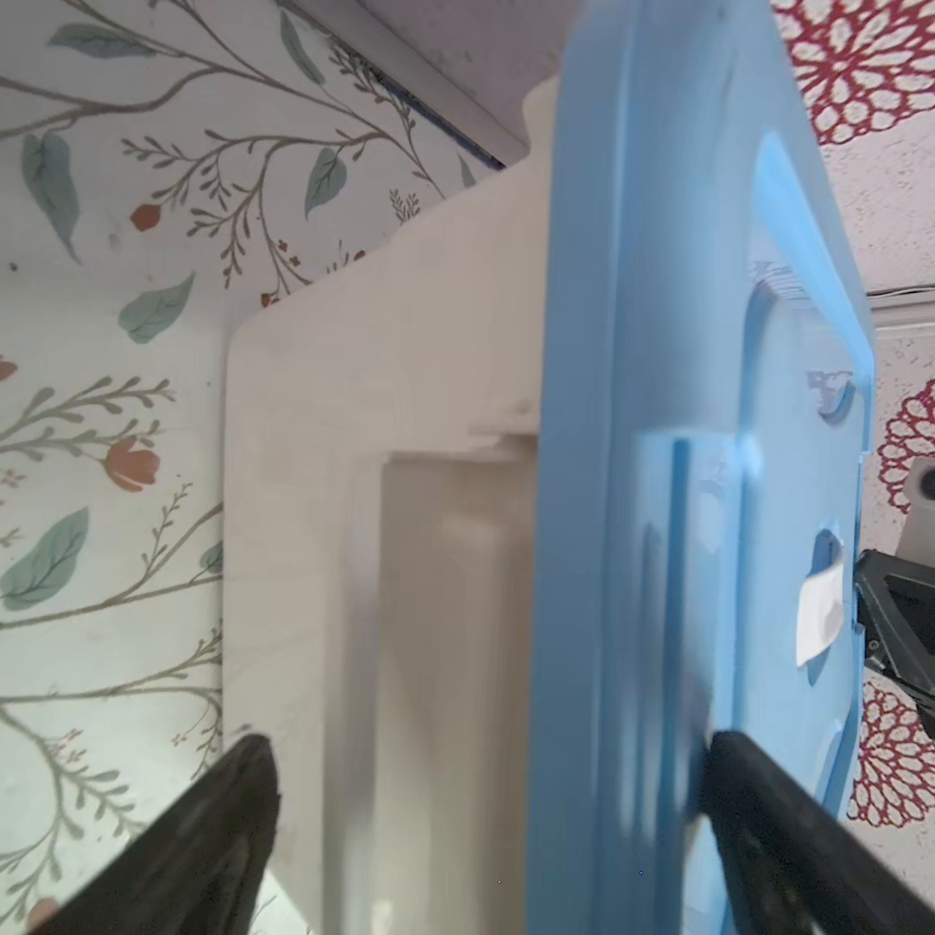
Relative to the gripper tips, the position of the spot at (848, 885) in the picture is lower.
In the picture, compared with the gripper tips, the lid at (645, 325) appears higher.
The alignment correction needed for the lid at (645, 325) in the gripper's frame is 2.1 centimetres to the right and 7.2 centimetres up.
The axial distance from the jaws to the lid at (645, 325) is 0.9 centimetres.
